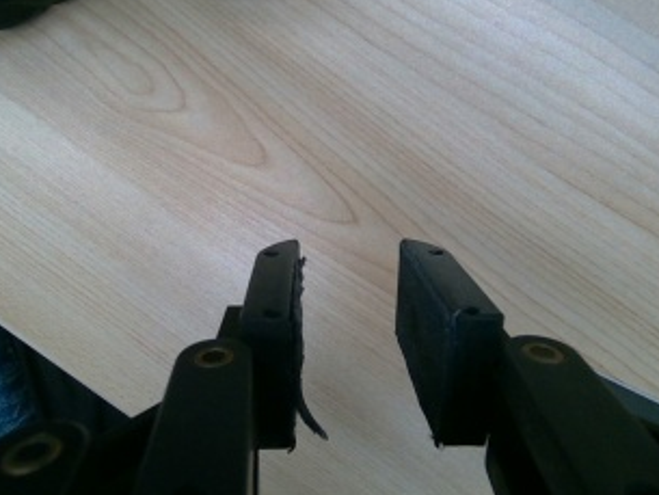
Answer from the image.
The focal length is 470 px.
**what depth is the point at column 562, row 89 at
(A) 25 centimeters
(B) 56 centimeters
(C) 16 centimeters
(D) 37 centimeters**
(C) 16 centimeters

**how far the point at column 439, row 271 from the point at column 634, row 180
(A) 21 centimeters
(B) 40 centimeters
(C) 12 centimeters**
(C) 12 centimeters

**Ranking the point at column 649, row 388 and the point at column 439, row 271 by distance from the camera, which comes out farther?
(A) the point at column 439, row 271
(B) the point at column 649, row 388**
(B) the point at column 649, row 388

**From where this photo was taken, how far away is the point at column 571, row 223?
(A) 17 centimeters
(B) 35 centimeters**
(A) 17 centimeters

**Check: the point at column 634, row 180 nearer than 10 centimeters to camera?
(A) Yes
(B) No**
(B) No

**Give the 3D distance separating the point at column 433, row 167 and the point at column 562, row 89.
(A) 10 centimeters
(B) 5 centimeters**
(B) 5 centimeters

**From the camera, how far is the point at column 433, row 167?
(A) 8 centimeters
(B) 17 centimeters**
(B) 17 centimeters

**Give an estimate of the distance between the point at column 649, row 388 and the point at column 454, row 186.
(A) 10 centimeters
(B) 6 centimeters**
(A) 10 centimeters

